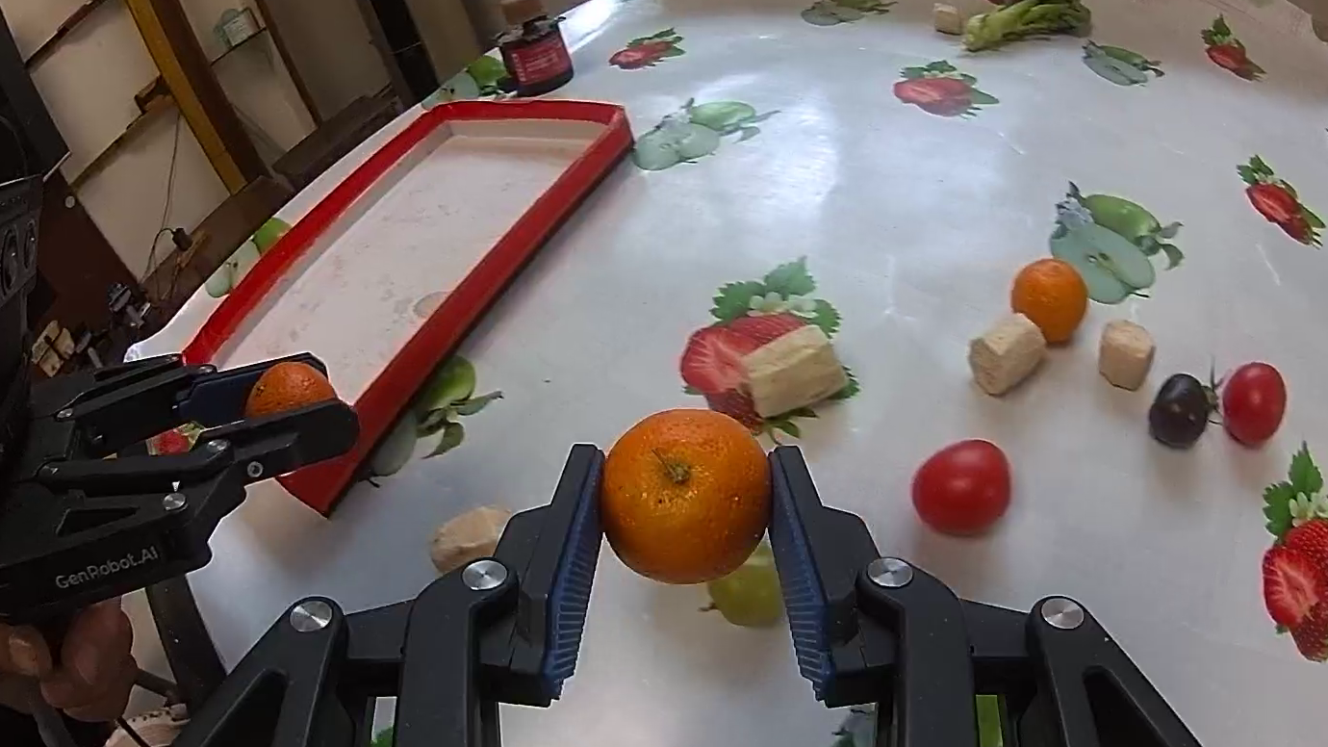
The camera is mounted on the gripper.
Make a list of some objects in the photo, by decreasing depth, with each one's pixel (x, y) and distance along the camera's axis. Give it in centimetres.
1. beige food chunk: [948, 19], 42.9 cm
2. green fruit: [722, 116], 39.4 cm
3. red and white tray: [383, 278], 34.4 cm
4. green fruit: [453, 381], 27.3 cm
5. green fruit: [1122, 217], 25.6 cm
6. green fruit: [1111, 268], 23.6 cm
7. beige food chunk: [801, 367], 21.2 cm
8. beige food chunk: [1000, 358], 19.5 cm
9. beige food chunk: [1127, 350], 18.7 cm
10. beige food chunk: [473, 534], 18.4 cm
11. red tomato: [963, 488], 16.5 cm
12. green fruit: [751, 595], 16.1 cm

